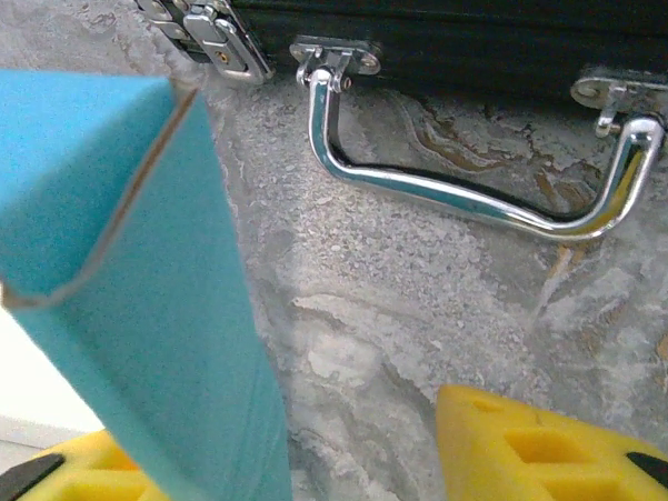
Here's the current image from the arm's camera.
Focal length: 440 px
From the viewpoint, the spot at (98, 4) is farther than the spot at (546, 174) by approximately 141mm.
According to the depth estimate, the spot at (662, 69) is 100mm from the camera.
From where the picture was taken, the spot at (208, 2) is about 151mm away.
